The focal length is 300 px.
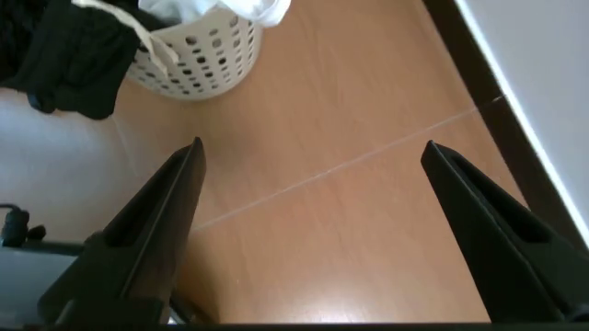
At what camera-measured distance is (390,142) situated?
27.76 inches

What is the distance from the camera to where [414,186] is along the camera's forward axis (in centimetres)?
69.5

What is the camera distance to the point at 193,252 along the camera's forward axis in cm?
65.9

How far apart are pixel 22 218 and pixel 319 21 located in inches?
27.87

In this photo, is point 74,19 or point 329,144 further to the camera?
point 329,144

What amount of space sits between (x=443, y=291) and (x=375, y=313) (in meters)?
0.16

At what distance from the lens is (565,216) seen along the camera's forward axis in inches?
24.43

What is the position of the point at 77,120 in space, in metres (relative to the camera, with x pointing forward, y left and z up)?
(0.686, 0.502, 0.108)

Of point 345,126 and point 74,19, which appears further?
point 345,126

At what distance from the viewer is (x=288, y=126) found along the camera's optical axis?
70.1 cm

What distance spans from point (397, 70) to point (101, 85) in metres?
0.62

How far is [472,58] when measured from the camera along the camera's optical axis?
0.68 m

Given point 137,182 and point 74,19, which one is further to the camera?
point 137,182

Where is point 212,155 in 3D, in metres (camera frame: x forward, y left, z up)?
(0.684, 0.186, 0.025)

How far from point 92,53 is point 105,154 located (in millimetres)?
397

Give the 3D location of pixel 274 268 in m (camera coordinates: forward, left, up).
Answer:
(0.661, 0.041, -0.224)

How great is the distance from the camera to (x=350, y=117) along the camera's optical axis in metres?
0.71

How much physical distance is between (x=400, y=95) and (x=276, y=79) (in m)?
0.30

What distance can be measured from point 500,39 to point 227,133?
0.61 meters

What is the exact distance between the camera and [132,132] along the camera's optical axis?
687mm

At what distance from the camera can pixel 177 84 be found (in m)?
0.56
